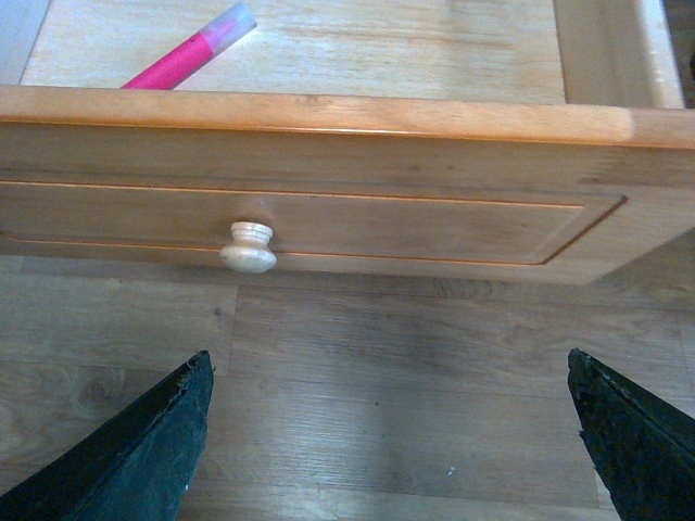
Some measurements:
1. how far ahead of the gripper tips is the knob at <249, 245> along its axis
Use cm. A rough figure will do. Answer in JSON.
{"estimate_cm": 9}
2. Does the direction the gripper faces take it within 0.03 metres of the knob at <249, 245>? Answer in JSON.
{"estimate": false}
